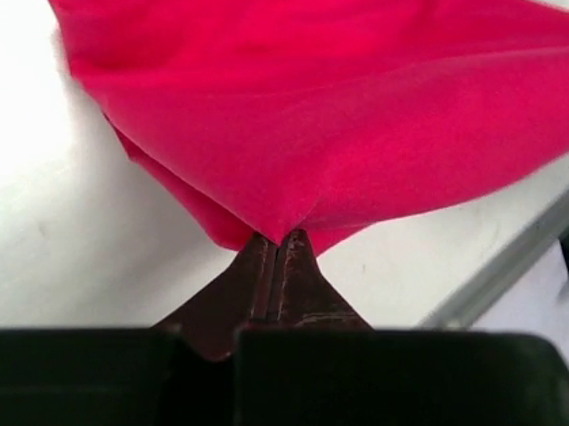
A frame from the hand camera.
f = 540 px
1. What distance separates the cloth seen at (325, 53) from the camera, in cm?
Its depth is about 27.9 cm.
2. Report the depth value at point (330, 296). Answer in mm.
The depth is 96 mm.
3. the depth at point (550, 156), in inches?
That's 7.9 in.
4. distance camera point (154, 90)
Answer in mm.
About 245 mm.
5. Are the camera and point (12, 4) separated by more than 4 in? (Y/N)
Y
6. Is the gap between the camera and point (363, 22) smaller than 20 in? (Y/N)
Y
